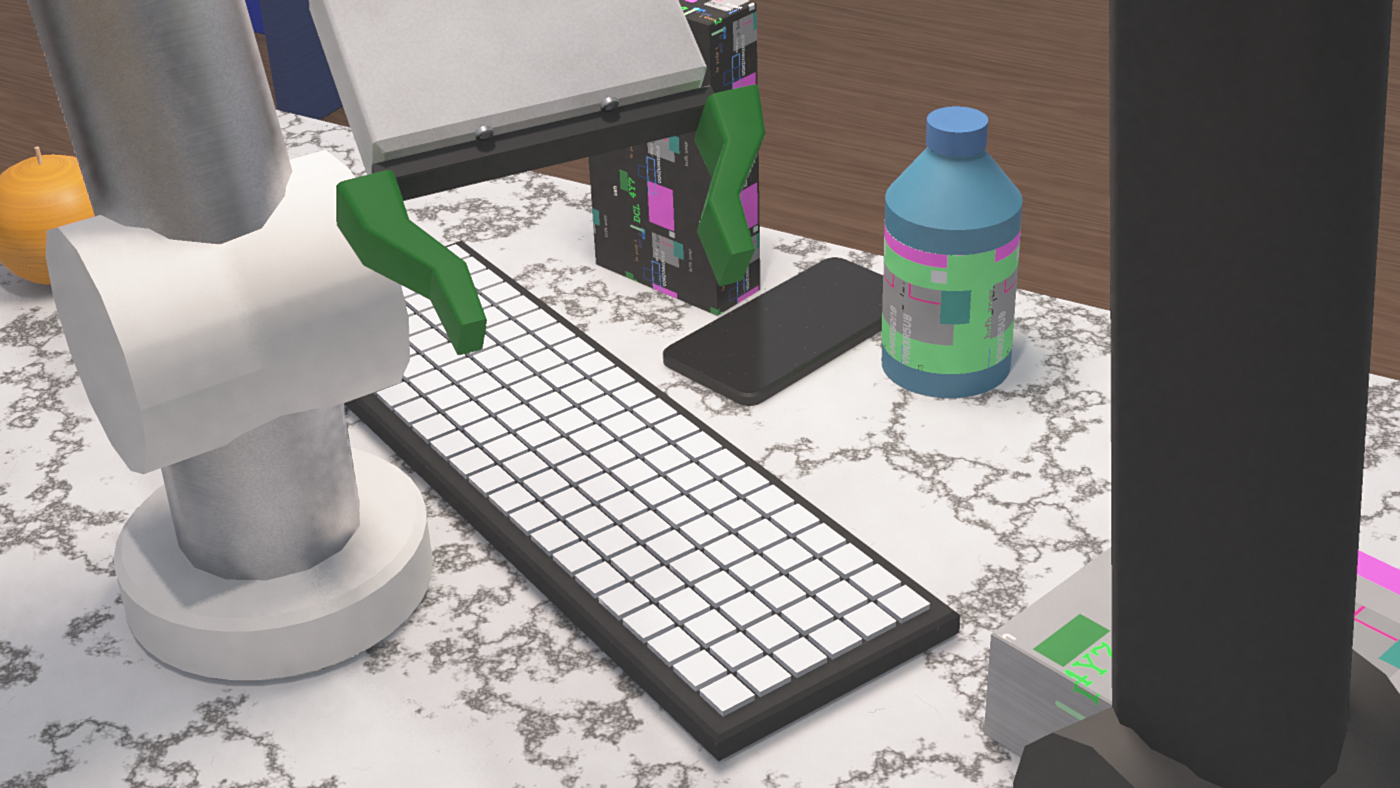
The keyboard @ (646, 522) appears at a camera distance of 868 mm.
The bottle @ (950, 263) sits 935 mm from the camera.
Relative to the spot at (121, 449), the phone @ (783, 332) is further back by 243 mm.
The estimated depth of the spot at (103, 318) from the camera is 723 mm.
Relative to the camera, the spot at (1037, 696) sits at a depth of 734 mm.
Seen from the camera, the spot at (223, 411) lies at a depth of 746 mm.
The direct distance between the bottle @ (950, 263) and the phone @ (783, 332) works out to 122 mm.
